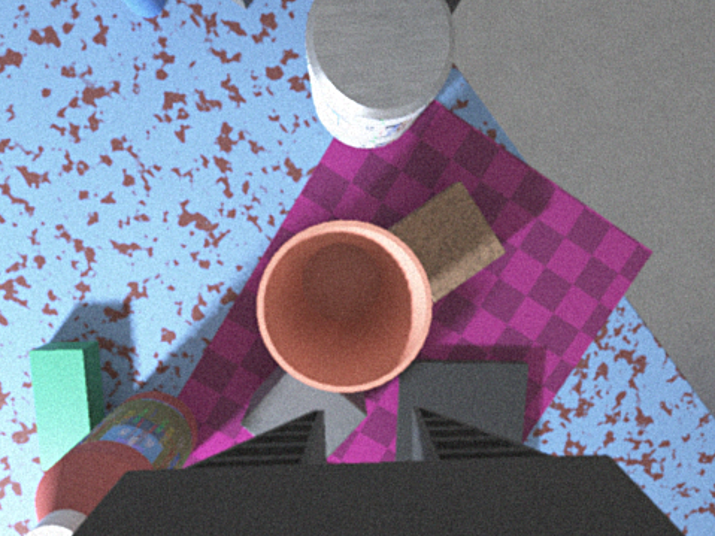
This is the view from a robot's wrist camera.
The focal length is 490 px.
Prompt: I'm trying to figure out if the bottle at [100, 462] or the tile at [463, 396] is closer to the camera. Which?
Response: The bottle is closer.

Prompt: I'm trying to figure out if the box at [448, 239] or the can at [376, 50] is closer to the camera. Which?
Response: The can is closer.

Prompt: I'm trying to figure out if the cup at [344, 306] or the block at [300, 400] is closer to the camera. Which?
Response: The block is closer.

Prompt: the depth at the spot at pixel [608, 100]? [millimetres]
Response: Somewhere near 1187mm.

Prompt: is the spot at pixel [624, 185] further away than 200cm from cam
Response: no

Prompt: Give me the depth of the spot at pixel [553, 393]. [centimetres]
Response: I'd estimate 38.2cm.

